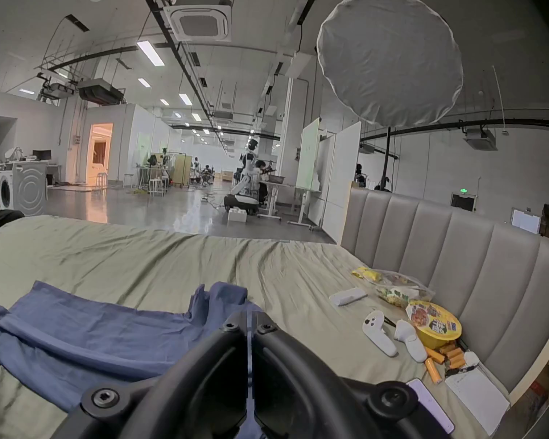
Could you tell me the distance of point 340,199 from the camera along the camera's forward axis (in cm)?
295.3

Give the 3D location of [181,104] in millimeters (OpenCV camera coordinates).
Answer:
(-3407, -4414, 6480)

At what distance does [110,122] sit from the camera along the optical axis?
5000 mm

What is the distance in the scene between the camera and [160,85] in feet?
18.39

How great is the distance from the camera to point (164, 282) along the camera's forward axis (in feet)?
1.67

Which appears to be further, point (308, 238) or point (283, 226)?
point (283, 226)

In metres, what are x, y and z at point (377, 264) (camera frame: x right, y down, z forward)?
(0.457, 0.192, 0.827)

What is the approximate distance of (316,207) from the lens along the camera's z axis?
13.329 feet

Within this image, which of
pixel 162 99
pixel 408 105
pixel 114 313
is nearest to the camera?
pixel 114 313

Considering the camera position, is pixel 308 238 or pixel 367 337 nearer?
pixel 367 337

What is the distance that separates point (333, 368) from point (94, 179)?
8086 millimetres

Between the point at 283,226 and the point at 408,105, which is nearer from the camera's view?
the point at 408,105

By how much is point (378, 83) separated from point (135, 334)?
56.67 inches

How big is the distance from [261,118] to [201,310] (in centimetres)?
772.4

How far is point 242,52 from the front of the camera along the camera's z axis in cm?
499.7

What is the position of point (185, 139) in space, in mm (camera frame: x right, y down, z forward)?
(-3166, -2981, 6684)

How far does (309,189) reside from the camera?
3.83 metres

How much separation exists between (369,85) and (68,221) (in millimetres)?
1854

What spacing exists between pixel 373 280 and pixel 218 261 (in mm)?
599

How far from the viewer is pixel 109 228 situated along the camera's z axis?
0.79m

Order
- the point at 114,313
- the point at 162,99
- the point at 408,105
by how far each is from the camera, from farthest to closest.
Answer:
the point at 162,99 → the point at 408,105 → the point at 114,313

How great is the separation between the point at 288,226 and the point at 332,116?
4.92m

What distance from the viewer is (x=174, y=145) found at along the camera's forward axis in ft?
21.82
